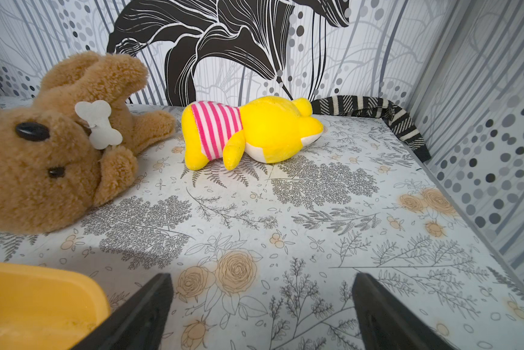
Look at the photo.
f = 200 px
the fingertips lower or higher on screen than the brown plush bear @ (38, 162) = Lower.
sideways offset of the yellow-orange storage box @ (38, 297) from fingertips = Left 15.6 cm.
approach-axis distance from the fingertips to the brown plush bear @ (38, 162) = 10.0 cm.
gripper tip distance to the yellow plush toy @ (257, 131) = 20.4 cm.
